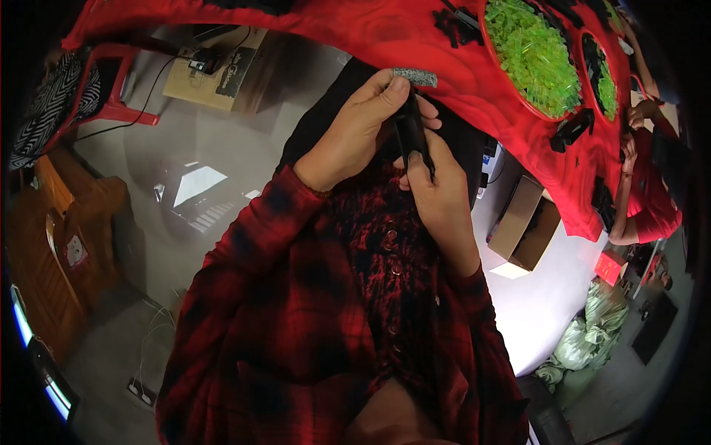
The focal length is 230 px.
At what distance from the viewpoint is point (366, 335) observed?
0.168 m

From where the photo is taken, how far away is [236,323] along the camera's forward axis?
159 mm

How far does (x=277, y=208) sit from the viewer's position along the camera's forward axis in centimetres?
23.8

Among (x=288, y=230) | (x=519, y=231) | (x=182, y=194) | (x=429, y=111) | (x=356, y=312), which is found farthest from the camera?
(x=182, y=194)

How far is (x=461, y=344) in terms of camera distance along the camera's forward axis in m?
0.176

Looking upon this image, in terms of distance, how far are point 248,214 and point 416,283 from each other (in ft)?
0.677

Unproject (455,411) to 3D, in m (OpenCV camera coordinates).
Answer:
(0.079, 0.147, 0.116)

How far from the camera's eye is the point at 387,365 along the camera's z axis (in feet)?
0.522

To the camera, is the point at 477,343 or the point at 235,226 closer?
the point at 477,343

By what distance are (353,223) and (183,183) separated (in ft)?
5.517

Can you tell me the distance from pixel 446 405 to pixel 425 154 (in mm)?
241

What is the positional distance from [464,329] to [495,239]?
0.776 metres

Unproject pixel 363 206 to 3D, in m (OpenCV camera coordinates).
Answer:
(0.013, -0.019, 0.294)

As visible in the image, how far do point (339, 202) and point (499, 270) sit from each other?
92.0 centimetres

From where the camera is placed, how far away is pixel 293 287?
18.5 cm

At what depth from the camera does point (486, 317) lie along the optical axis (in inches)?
11.06

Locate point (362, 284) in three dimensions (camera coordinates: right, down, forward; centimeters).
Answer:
(1.0, 6.3, 22.1)

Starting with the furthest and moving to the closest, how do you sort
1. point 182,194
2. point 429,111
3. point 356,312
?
point 182,194, point 429,111, point 356,312

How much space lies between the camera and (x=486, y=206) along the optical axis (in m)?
0.930

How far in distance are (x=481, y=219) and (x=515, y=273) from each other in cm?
32.2

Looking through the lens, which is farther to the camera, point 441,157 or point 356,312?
point 441,157

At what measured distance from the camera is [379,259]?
0.244m

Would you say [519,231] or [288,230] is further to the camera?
[519,231]
